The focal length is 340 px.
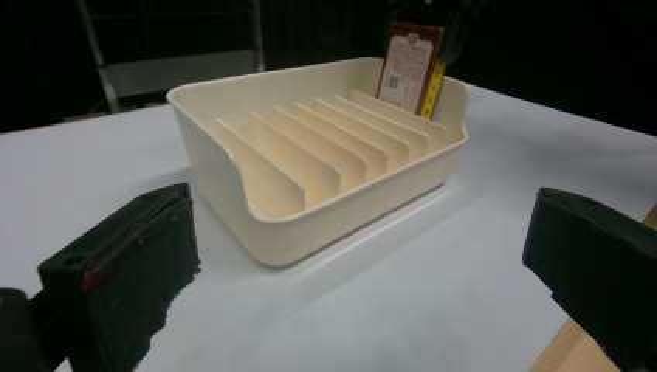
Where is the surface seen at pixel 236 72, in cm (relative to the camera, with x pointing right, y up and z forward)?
(-53.2, 65.8, 193.2)

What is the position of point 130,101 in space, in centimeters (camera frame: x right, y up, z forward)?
(-104.8, 45.0, 177.0)

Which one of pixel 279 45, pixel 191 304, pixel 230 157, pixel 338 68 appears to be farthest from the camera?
pixel 279 45

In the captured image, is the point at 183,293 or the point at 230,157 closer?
the point at 230,157

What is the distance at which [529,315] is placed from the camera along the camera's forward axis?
0.212m

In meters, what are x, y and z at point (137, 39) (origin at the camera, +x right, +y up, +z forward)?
(-0.935, 0.717, 1.630)

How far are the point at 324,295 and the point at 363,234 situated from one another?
67mm

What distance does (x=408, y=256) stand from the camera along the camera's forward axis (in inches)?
9.89

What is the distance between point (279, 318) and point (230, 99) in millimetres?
182

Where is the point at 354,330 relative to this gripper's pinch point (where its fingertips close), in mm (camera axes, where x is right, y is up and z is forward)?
(5, -78, 86)

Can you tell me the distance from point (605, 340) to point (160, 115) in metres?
0.486

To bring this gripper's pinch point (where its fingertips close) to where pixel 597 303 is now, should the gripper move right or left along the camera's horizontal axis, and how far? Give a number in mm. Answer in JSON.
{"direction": "right", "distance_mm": 46}

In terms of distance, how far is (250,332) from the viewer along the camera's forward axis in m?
0.195

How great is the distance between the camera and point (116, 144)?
375 mm

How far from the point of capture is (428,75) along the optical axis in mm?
310

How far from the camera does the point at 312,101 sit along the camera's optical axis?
0.341 meters

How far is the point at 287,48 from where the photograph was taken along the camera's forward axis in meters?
1.973

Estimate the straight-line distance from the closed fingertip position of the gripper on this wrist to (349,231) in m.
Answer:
0.160

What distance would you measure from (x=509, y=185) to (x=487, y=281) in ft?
0.468

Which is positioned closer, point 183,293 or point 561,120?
point 183,293

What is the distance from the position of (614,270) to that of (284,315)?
17.5 cm

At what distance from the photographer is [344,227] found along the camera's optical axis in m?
0.248

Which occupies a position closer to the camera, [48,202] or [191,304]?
[191,304]

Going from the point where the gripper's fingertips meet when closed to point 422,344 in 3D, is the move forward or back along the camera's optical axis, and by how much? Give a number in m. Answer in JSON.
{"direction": "forward", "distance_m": 0.079}

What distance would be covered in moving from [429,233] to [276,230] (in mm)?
133

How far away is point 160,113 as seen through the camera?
44.8cm

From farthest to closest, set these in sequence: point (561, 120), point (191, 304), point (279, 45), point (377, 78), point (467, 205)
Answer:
point (279, 45)
point (561, 120)
point (377, 78)
point (467, 205)
point (191, 304)
